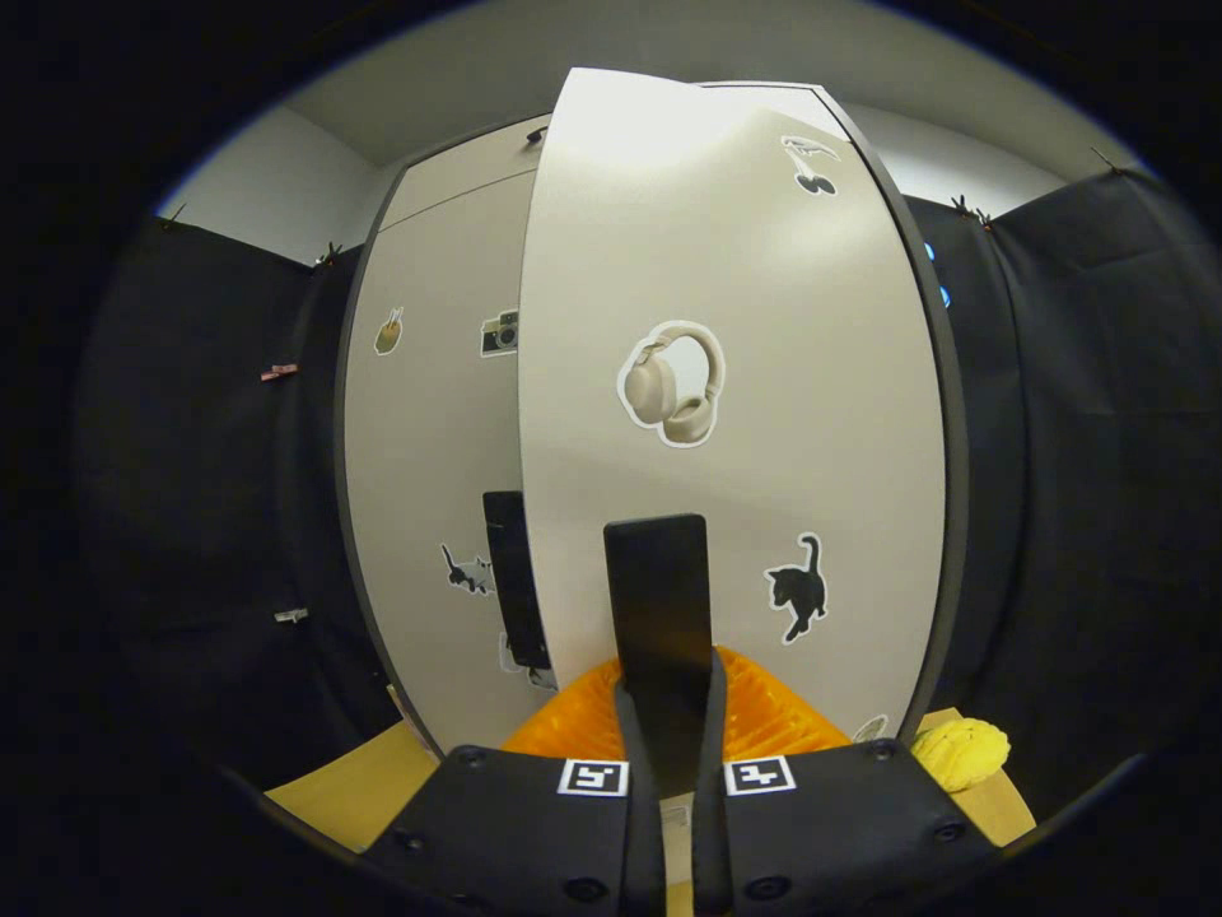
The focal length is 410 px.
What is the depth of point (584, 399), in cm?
12.8
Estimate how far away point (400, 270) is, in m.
0.251
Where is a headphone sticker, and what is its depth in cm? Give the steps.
Position in the image: (661, 412)
Opposite edges: (619, 372), (719, 392)
Size in pixels = sqrt((719 - 619)**2 + (392 - 372)**2) = 102 px
Actual size ~ 3.5 cm
Distance from the camera = focal length * actual size / size in pixels = 410 * 3.5 / 102 = 14.1 cm
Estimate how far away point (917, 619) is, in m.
0.152
